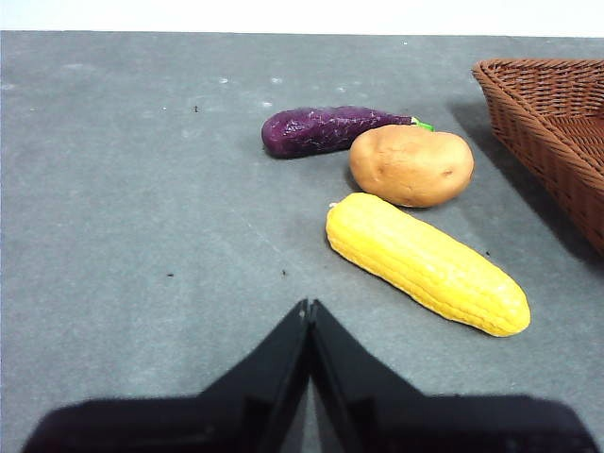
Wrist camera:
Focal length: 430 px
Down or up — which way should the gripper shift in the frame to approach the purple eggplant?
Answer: up
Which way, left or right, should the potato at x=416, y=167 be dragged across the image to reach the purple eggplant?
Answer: left
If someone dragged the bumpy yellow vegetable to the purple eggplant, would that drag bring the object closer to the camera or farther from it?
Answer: farther
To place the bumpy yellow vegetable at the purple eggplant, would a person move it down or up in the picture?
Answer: up
